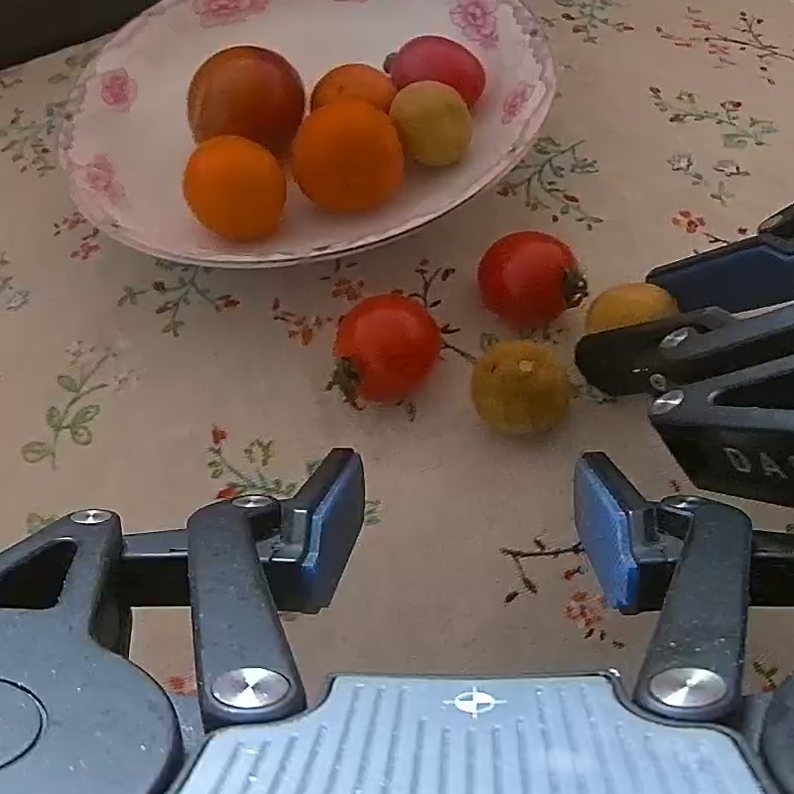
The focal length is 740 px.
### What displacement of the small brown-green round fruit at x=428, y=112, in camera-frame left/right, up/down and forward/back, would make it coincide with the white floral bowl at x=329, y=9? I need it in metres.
Left by 0.049 m / up by 0.067 m / forward by 0.070 m

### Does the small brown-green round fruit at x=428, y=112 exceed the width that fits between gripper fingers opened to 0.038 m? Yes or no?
No

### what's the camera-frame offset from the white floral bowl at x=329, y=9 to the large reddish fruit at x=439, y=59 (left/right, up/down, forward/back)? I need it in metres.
Right by 0.051 m / down by 0.042 m / back by 0.053 m

